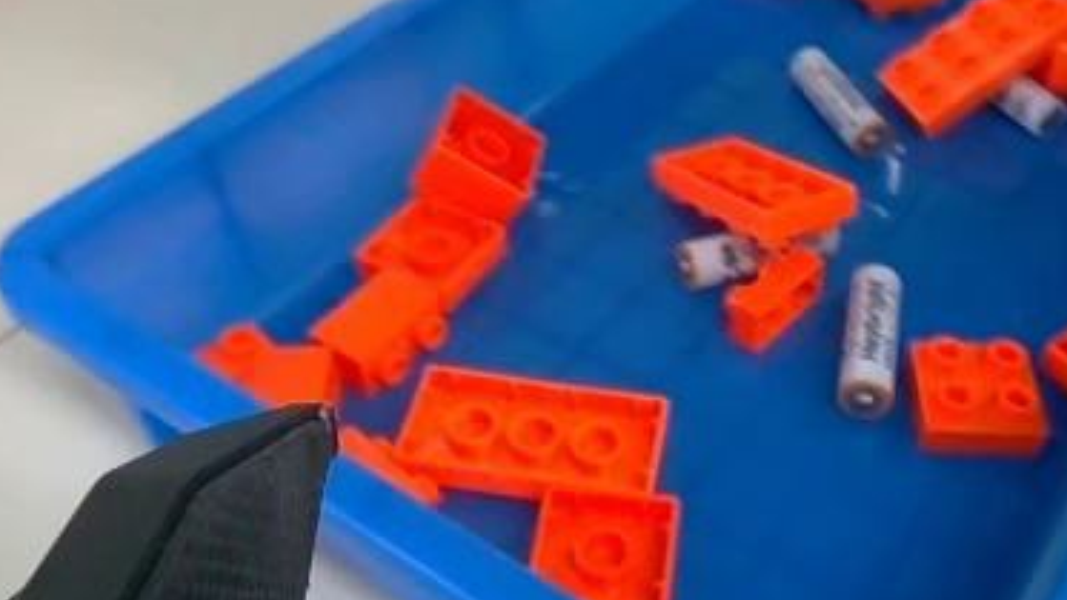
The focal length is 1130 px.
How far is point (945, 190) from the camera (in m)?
0.335
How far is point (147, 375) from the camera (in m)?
0.212
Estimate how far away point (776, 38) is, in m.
0.390
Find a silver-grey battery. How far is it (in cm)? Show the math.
Pixel: (713, 261)
Edges: (678, 268), (756, 250)
Size in the image = √((756 - 678)² + (268 - 250)²) = 80 px
True size ≈ 2.1 cm
Depth = focal length · true size / size in the image = 1130 · 2.1 / 80 = 29.7 cm
